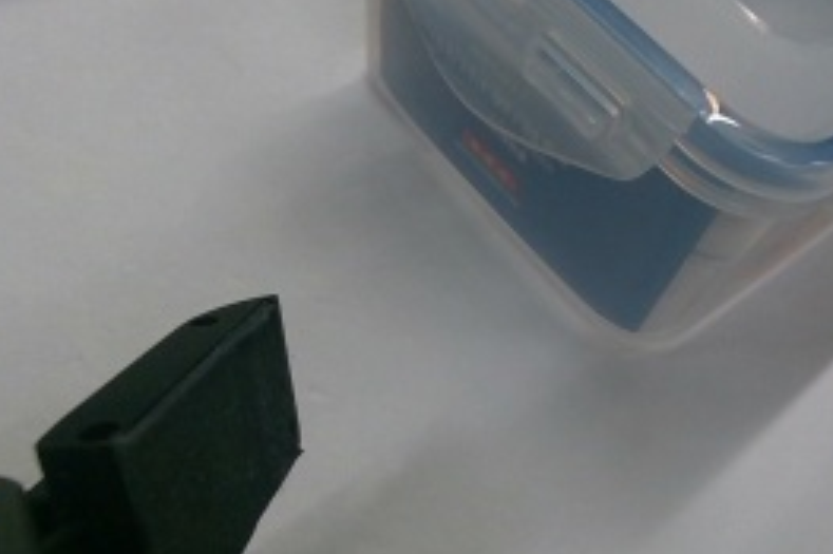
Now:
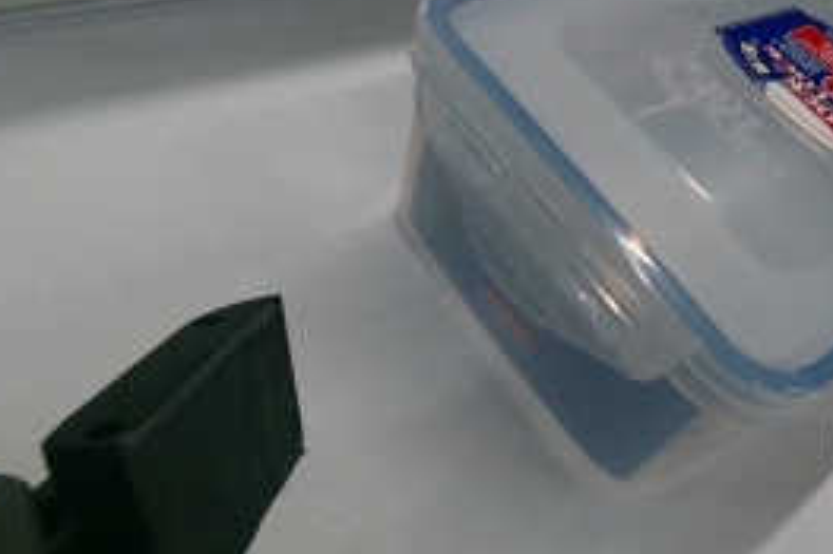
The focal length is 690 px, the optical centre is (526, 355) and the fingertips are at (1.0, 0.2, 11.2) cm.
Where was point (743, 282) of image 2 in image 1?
[747, 54]
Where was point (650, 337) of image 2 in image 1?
[637, 120]
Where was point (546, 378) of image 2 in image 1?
[538, 225]
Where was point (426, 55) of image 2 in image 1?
out of view
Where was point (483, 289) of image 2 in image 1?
[461, 135]
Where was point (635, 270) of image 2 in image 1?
[612, 42]
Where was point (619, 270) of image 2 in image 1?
[595, 46]
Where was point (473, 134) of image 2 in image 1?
out of view
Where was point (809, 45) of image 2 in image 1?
out of view
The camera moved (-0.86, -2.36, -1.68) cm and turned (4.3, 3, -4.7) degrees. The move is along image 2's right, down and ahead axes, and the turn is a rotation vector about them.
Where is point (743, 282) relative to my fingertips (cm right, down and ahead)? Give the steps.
In image 1: (747, 54)
Lens distortion: small
Corrected for the turn = (747, 54) rotated by (-4.3, -3, 4.7) degrees = (723, 135)
Parallax in y = 135 − 282 = -147 px
Pixels from centre = 135 − 355 = -220 px
Depth = (focal length × move down − pixels from centre × move ahead) / parallax = (690 × (-2.36) − (-220) × (-1.68)) / (-147) = (-1628.4 − 369.6) / (-147) = -1998 / (-147) = 13.6 cm
Right of the camera = (x − centre x) × depth / focal length = (743 − 526) × 13.6 / 690 = 4.3 cm
Down from the camera = (y − centre y) × depth / focal length = (282 − 355) × 13.6 / 690 = -1.4 cm
From the fingertips = (right, down, depth) − fingertips = (4.3, -1.4, 13.6) − (1.0, 0.2, 11.2) = (3.3, -1.6, 2.4) cm
Between the fingers? no
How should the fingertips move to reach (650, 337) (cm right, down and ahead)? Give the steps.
In image 1: (637, 120)
Lens distortion: small
Corrected for the turn = (637, 120) rotated by (-4.3, -3, 4.7) degrees = (614, 186)
Parallax in y = 186 − 337 = -151 px
Pixels from centre = 186 − 355 = -169 px
Depth = (focal length × move down − pixels from centre × move ahead) / parallax = (690 × (-2.36) − (-169) × (-1.68)) / (-151) = (-1628.4 − 283.92) / (-151) = -1912.32 / (-151) = 12.7 cm
Right of the camera = (x − centre x) × depth / focal length = (650 − 526) × 12.7 / 690 = 2.3 cm
Down from the camera = (y − centre y) × depth / focal length = (337 − 355) × 12.7 / 690 = -0.3 cm
From the fingertips = (right, down, depth) − fingertips = (2.3, -0.3, 12.7) − (1.0, 0.2, 11.2) = (1.3, -0.5, 1.5) cm
Between the fingers? no
